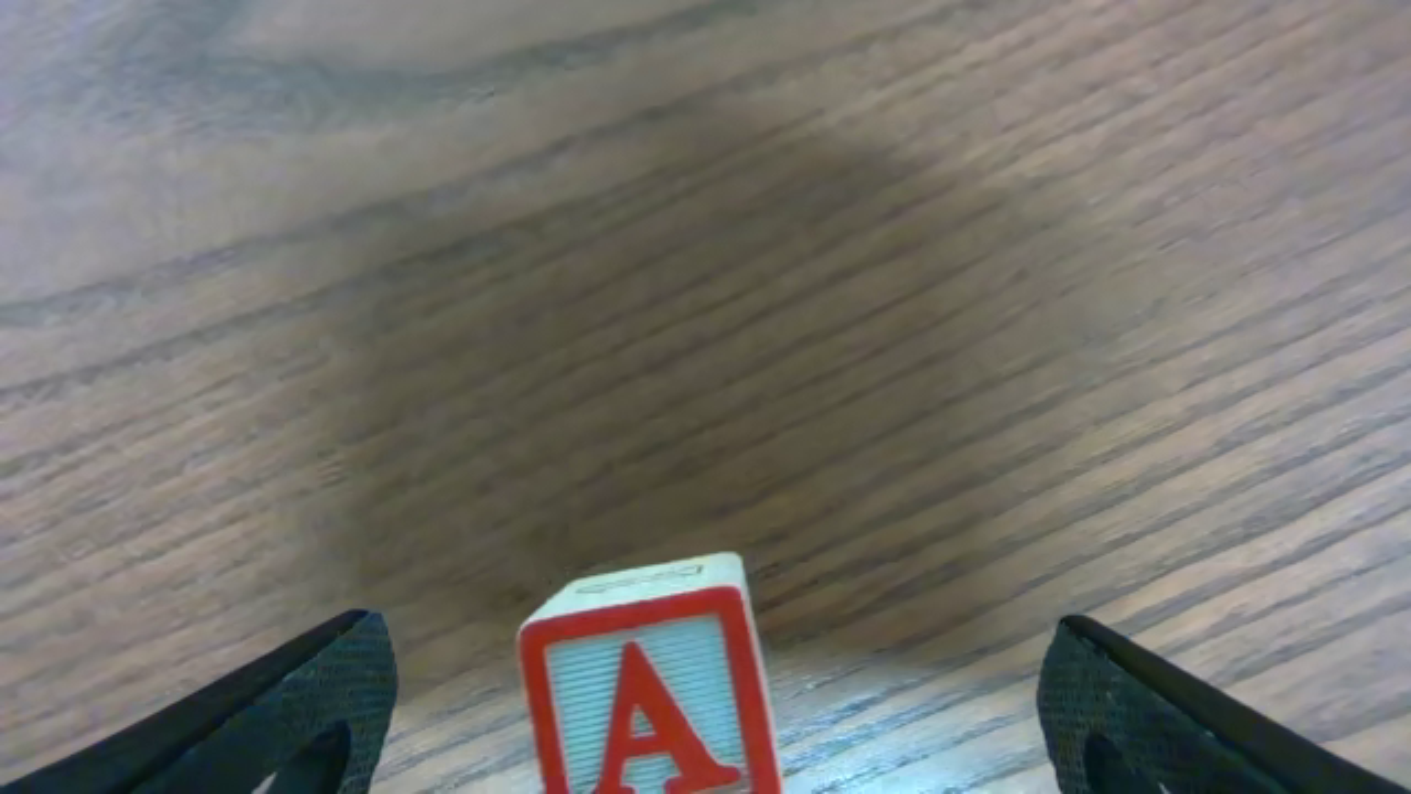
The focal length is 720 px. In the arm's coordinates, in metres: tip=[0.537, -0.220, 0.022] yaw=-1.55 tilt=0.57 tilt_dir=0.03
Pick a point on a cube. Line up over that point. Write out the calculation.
Cube: pixel (651, 689)
Going straight down, the gripper lands at: (704, 651)
Gap right in the image ≈ -0.007 m
Gap up in the image ≈ -0.004 m
Image right, in the arm's axes = (cos(yaw), sin(yaw)) = (cos(-1.55), sin(-1.55)) = (0.021, -1.000)
Image up, in the arm's axes = (-sin(yaw), cos(yaw)) = (1.000, 0.021)
Move = gap right × image right + gap up × image up = -0.007 × (0.021, -1.000) + (-0.004) × (1.000, 0.021) = (-0.004, 0.007) m
New position = tip + move = (0.537, -0.220) + (-0.004, 0.007) = (0.533, -0.213) m
Length of the move = √((-0.004)² + 0.007²) = 0.008 m
Already lined up (within 0.02 m)? 0.008 < 0.02, so yes
